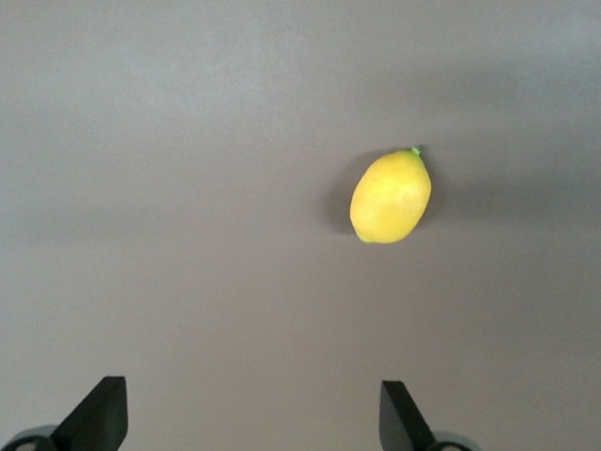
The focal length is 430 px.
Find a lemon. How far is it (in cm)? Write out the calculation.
Position in the image: (392, 192)
Edges: (350, 213), (430, 183)
Size in pixels = √((430 - 350)² + (213 - 183)²) = 85 px
Real size ≈ 7.3 cm
Distance = focal length × real size / size in pixels = 430 × 7.3 / 85 = 36.9 cm
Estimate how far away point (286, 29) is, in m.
0.380
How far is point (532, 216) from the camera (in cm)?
40.4
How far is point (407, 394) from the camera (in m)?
0.139
